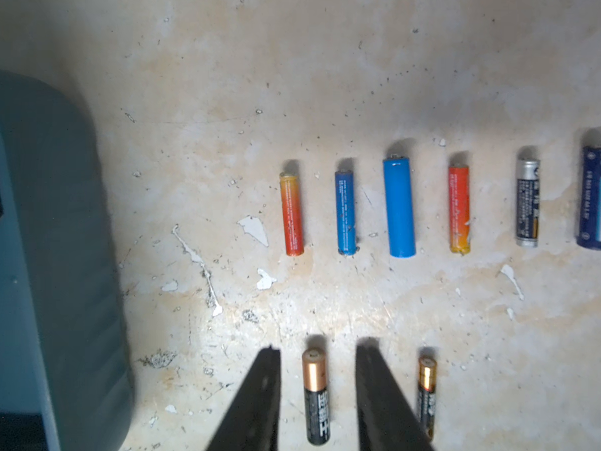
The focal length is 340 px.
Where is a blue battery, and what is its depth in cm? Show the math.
Location: (398, 185)
Edges: (396, 157), (403, 257)
Size in pixels = sqrt((403 - 396)**2 + (257 - 157)**2) = 100 px
Real size ~ 4.9 cm
Distance from the camera = focal length * real size / size in pixels = 340 * 4.9 / 100 = 16.7 cm
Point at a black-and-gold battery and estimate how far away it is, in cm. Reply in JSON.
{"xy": [314, 358], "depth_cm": 18.9}
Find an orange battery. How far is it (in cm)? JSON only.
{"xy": [458, 172], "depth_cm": 17.2}
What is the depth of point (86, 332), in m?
0.167
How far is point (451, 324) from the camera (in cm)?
19.0
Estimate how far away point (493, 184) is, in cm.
17.9
